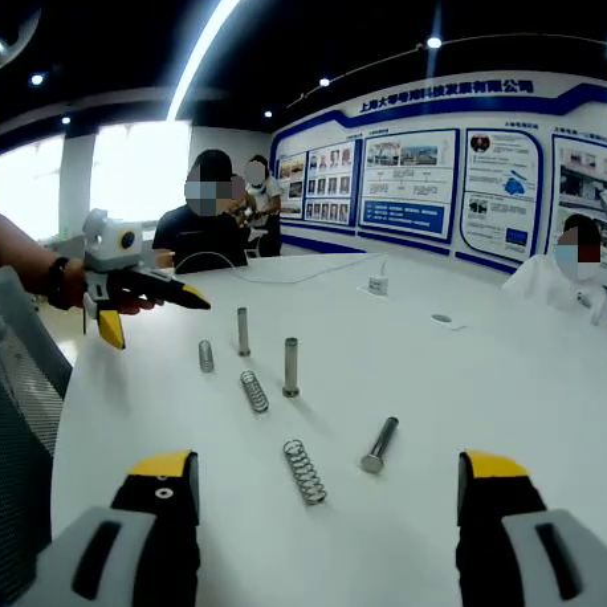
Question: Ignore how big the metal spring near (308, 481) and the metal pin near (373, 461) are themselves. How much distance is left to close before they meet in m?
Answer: 0.033

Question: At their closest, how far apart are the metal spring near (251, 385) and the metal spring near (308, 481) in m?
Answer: 0.043

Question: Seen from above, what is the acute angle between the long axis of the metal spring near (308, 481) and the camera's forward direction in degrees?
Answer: 18

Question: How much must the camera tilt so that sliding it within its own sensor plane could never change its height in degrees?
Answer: 72

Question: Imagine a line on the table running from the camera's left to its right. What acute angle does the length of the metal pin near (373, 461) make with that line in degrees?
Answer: 54

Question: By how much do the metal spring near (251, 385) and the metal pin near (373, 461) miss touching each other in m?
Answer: 0.099

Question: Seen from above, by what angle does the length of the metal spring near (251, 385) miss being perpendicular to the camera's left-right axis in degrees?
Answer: 28

